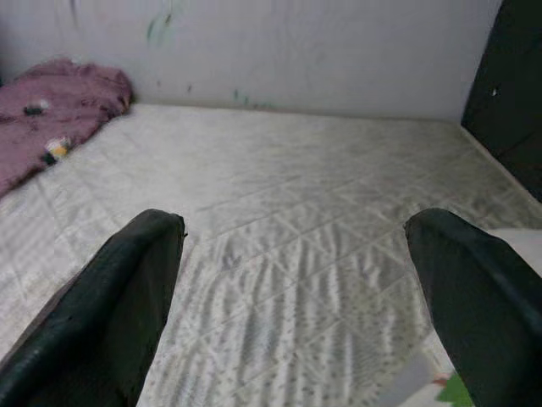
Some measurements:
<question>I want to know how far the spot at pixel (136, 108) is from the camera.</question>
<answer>I'd say 1.271 m.</answer>
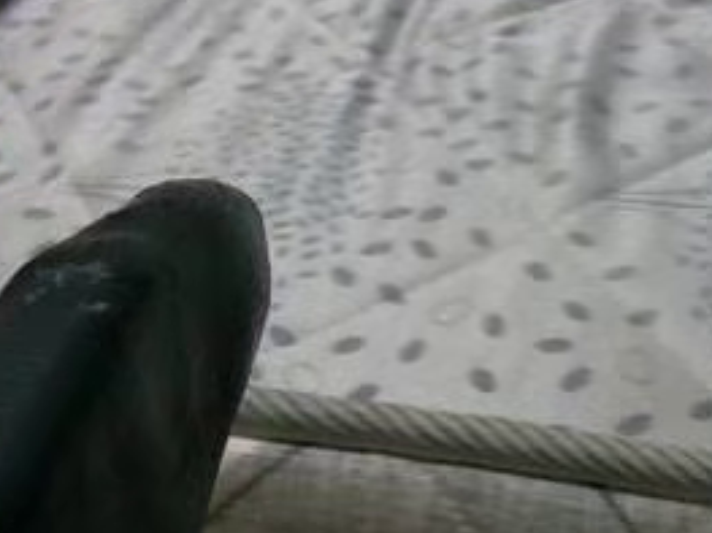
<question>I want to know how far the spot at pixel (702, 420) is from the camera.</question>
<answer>I'd say 0.251 m.</answer>
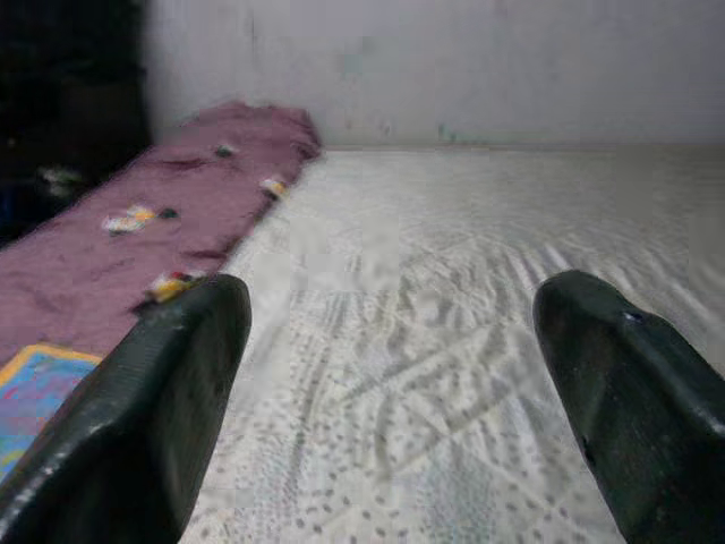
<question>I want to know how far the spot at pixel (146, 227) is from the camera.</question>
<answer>I'd say 0.862 m.</answer>
